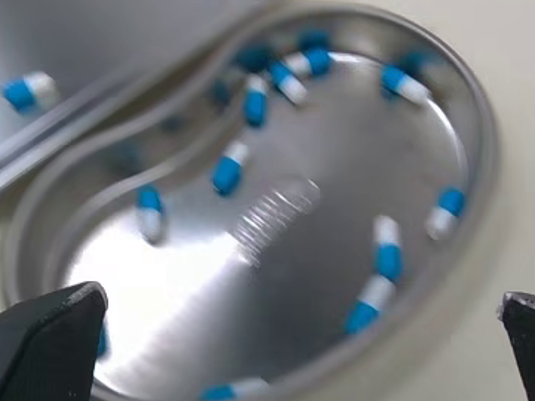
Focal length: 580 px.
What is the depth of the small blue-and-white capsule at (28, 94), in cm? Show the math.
Real span: about 1.9 cm
Edges: (9, 102), (55, 84)
Span in pixels = sqrt((55 - 9)^2 + (102 - 84)^2) = 49 px
Distance from the camera = focal length * real span / span in pixels = 580 * 1.9 / 49 = 22.5 cm
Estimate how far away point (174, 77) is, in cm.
21.3
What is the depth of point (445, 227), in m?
0.192
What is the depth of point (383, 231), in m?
0.199
